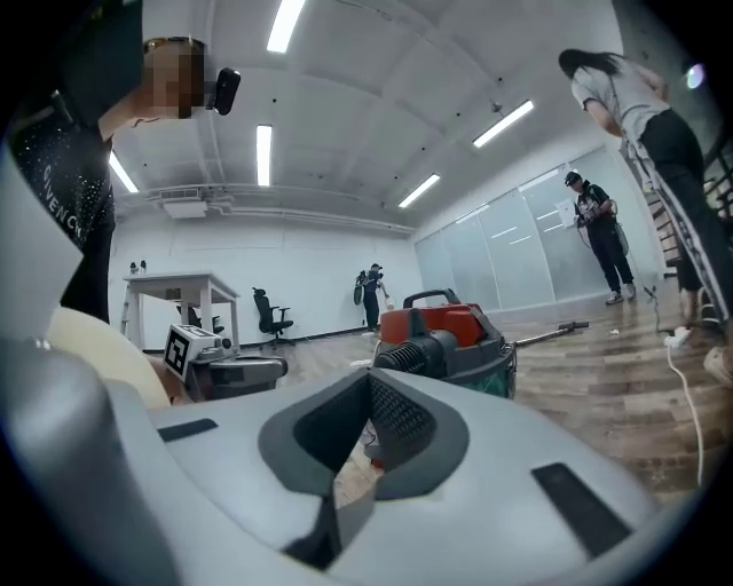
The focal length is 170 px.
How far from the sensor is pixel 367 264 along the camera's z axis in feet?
16.30

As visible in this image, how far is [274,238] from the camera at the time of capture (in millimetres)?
3938

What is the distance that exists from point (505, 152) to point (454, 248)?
2.77 m

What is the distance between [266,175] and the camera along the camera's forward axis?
8.143 feet

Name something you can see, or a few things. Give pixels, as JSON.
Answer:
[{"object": "ribbed black cuff", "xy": [404, 353]}]

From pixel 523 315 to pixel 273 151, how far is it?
5779 mm

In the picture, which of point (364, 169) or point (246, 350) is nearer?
point (246, 350)

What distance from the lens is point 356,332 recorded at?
429.3 cm

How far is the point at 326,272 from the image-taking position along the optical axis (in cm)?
440.1

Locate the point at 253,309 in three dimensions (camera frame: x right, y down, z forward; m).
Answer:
(-2.571, 0.458, 3.465)

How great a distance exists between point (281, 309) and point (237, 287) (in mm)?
1177

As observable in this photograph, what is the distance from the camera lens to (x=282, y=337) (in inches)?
143.37

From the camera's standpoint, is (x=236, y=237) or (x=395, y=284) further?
(x=395, y=284)

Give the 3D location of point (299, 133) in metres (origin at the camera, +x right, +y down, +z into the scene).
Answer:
(-1.365, -3.105, 2.612)

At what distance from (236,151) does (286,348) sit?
4144 mm

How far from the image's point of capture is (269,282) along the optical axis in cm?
373.3

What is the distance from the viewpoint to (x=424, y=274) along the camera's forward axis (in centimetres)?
548.7

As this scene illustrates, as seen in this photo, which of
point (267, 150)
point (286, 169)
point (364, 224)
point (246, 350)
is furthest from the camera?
point (364, 224)
